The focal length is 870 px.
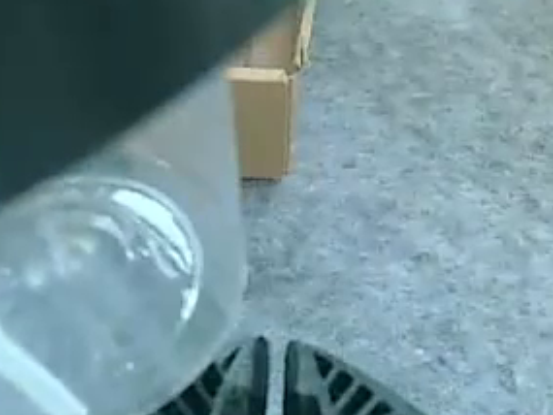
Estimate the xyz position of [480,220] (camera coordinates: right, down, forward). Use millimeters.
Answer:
(61, 4, 256)

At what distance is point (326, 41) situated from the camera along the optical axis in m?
0.31

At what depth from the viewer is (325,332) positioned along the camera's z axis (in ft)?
0.75

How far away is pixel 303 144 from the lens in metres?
0.28

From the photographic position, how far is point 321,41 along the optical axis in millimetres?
311

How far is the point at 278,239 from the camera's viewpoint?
0.25 m

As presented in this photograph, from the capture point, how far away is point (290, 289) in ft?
0.78

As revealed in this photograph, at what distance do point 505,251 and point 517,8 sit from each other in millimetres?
121

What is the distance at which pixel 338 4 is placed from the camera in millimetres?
326

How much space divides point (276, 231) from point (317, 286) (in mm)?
22

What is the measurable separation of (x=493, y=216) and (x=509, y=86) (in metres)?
0.06

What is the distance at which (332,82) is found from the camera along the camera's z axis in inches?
11.66

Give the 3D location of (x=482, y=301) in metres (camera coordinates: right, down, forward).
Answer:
(0.056, 0.026, 0.236)

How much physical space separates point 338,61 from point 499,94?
0.06 metres

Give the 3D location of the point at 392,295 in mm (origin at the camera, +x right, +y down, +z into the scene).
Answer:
(32, 24, 237)

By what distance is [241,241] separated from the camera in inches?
9.74

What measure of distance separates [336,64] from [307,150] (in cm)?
4.5
